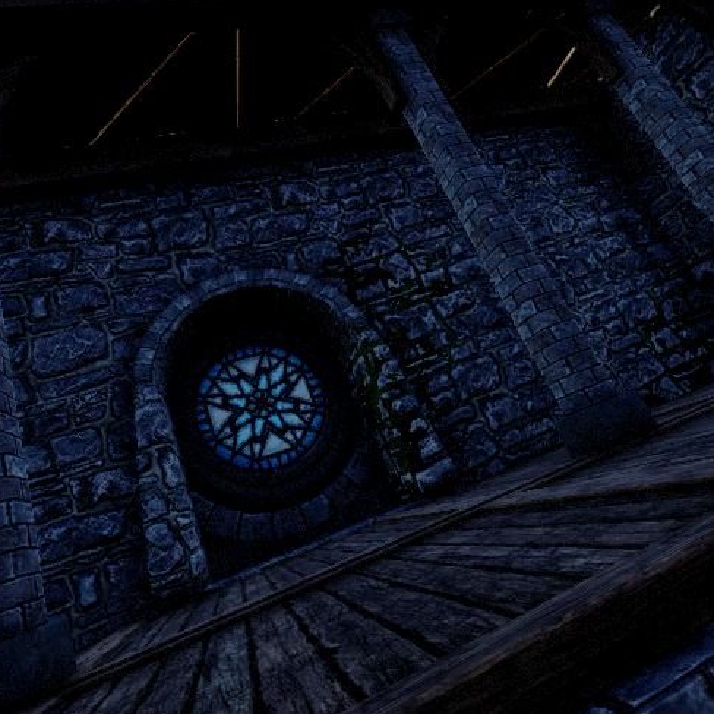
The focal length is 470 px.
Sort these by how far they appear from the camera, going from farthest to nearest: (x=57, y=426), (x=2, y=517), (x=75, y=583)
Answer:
(x=57, y=426), (x=75, y=583), (x=2, y=517)

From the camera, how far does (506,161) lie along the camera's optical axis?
9.03 meters

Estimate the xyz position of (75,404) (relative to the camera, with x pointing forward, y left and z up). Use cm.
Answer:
(569, 353, -59)

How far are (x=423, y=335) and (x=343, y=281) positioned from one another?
149cm

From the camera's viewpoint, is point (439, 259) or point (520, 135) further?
point (520, 135)

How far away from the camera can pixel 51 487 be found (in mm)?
5328

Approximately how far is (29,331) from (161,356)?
67.7 inches

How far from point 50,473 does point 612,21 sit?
30.7 feet

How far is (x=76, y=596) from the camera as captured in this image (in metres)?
5.04

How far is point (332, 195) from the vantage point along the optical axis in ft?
25.6

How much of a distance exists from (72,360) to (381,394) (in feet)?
13.5

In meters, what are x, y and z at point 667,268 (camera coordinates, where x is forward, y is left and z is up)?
(8.82, -5.66, 1.64)

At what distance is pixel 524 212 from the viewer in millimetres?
8640

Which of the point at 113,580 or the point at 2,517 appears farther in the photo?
the point at 113,580

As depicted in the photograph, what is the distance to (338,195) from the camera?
782cm

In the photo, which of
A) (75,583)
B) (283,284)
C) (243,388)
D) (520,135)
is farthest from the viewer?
(520,135)

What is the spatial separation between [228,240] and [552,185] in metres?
6.25

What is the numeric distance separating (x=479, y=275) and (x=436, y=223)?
1179 mm

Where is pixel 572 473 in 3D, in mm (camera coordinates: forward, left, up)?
(3605, -1588, -850)

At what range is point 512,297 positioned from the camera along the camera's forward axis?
4579 mm

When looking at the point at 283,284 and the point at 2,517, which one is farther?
the point at 283,284

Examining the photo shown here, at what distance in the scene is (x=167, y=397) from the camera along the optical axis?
22.0 ft

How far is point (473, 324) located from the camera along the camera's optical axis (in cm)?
750
